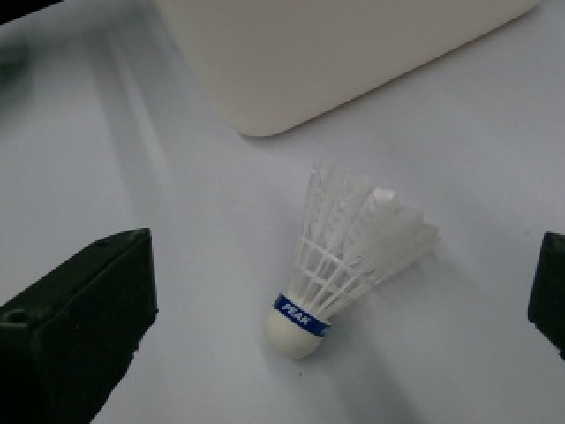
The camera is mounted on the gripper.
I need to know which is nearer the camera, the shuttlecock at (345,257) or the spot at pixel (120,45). the shuttlecock at (345,257)
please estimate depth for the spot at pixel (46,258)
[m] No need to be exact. Its depth is about 0.23 metres.
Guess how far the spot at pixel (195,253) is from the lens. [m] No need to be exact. That's 0.21 metres.
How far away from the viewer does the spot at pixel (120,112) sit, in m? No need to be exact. Roughly 0.28 metres.
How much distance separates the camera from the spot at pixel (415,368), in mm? Somewhere near 160 millimetres.
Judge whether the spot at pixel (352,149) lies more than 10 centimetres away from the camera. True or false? true
